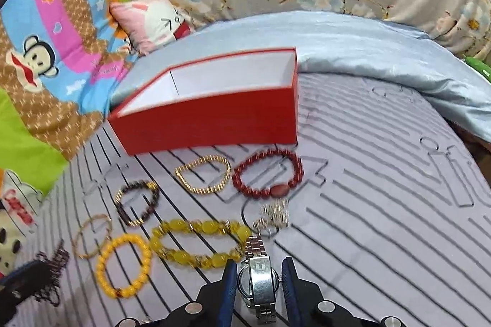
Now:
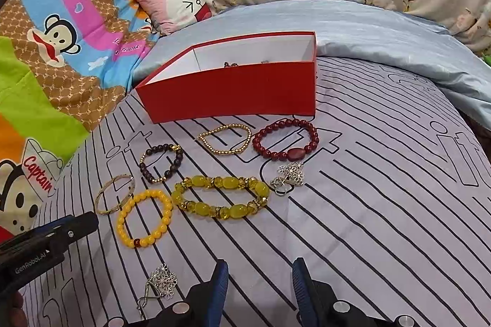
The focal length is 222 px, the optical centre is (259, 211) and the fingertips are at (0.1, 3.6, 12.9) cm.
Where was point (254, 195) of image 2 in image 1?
[236, 241]
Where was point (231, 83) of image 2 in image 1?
[209, 112]
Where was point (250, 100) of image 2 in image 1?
[228, 129]
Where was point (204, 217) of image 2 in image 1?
[185, 267]
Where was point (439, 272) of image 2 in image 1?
[437, 307]
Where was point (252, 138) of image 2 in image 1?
[232, 173]
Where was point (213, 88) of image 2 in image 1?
[190, 118]
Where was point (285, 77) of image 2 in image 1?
[265, 105]
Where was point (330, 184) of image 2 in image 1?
[318, 223]
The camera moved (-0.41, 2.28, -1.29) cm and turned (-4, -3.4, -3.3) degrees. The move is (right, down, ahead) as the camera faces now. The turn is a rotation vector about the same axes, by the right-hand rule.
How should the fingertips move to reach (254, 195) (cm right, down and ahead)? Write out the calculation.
Same point in image 1: (236, 241)
Lens distortion: small
Corrected for the turn = (236, 241) rotated by (4, 3.4, 3.3) degrees = (248, 224)
Parallax in y = 224 - 195 = 29 px
Pixels from centre = 224 - 211 = 13 px
Depth = (focal length * move down - pixels from centre * move ahead) / parallax = (222 * 2.28 - 13 * (-1.29)) / 29 = (506.16 - (-16.77)) / 29 = 522.93 / 29 = 18.0 cm
Right of the camera = (x - centre x) * depth / focal length = (254 - 259) * 18.0 / 222 = -0.4 cm
Down from the camera = (y - centre y) * depth / focal length = (195 - 211) * 18.0 / 222 = -1.3 cm
Offset = (right, down, depth) - fingertips = (-0.4, -1.3, 18.0) - (0.1, 3.6, 12.9) = (-0.5, -4.9, 5.1) cm
If I closed now, would that point be between the fingertips? no
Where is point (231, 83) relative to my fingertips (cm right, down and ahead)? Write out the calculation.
Same point in image 1: (209, 112)
Lens distortion: too large to triangulate
Depth ~ 21.0 cm
Right of the camera ~ -3.0 cm
Down from the camera ~ -13.9 cm
Offset = (right, down, depth) - fingertips = (-3.0, -13.9, 21.0) - (0.1, 3.6, 12.9) = (-3.1, -17.5, 8.1) cm
If I closed now, would that point be between the fingertips? no
